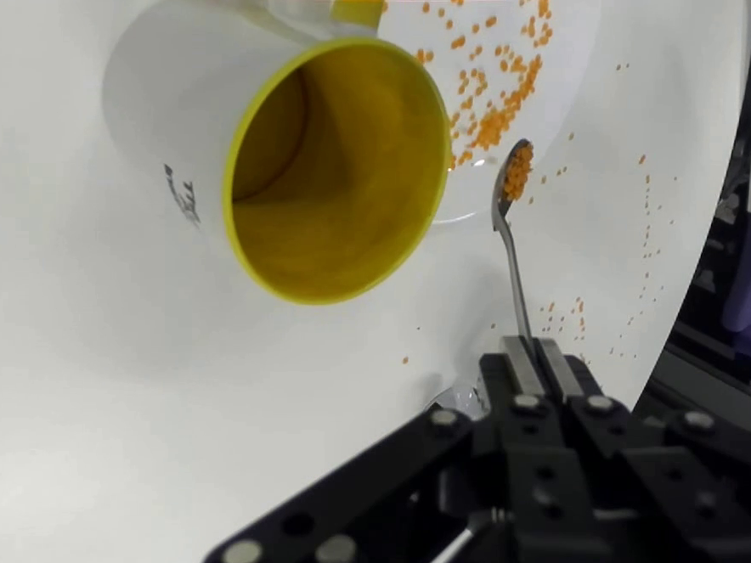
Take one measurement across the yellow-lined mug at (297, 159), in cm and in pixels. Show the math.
Physical size ≈ 12.1 cm
Edge pixels: (103, 107), (440, 198)
Apparent size = sqrt((440 - 103)^2 + (198 - 107)^2) = 349 px
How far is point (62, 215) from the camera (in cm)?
21.5
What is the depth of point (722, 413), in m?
2.685
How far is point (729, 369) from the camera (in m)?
1.906
